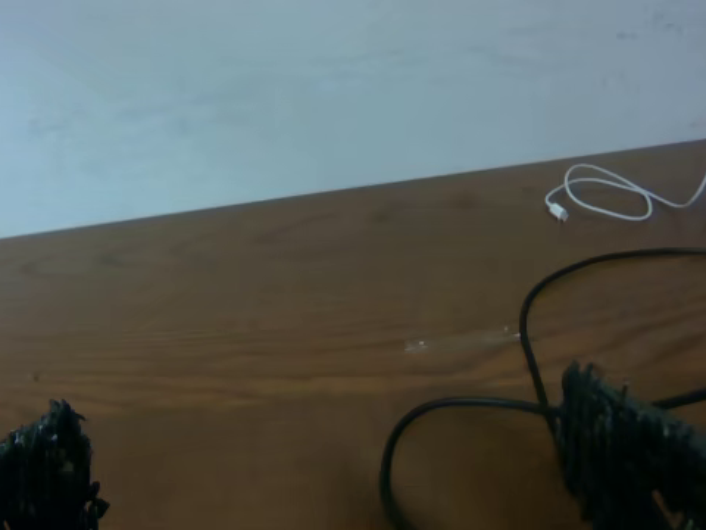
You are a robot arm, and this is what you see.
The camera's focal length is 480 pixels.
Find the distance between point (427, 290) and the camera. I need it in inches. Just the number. 16.2
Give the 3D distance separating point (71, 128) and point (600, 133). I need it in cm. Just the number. 64.8
